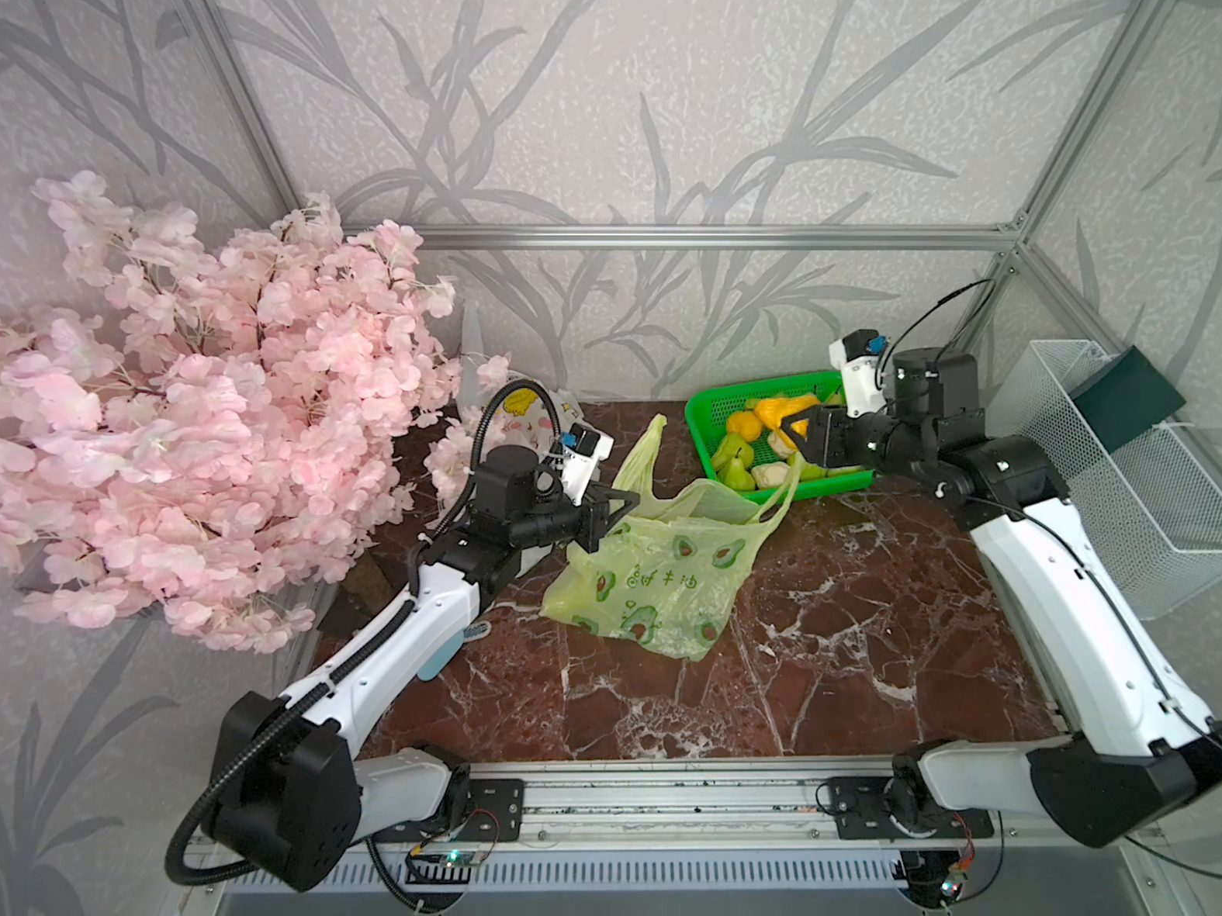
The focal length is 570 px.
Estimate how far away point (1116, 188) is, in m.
0.801
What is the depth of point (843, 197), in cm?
93.8
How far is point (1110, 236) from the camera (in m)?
0.812
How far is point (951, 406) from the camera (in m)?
0.499
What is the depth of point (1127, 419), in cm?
69.6
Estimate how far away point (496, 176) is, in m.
0.909
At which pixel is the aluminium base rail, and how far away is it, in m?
(763, 825), 0.739 m
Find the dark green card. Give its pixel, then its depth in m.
(1120, 400), 0.744 m
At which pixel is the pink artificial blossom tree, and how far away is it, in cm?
(205, 431), 42.3 cm
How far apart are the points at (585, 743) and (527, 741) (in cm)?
8.1
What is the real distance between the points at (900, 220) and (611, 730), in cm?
94.3
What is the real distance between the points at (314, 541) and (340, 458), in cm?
11.9
